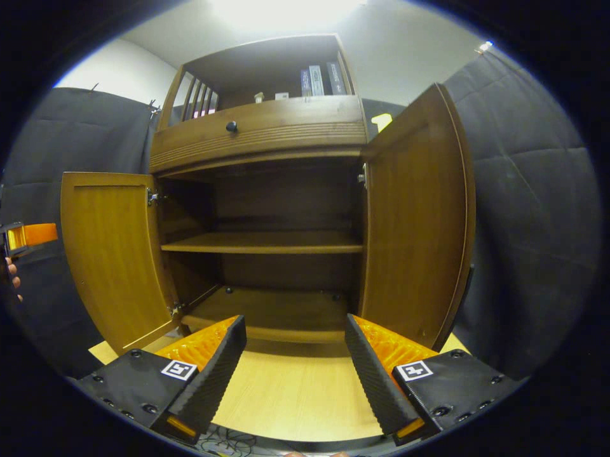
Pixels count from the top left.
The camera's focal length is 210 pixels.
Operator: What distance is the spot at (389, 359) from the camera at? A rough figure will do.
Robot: 74 mm
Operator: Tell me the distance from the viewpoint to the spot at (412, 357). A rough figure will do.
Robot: 72 mm
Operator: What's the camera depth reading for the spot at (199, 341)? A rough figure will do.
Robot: 95 mm
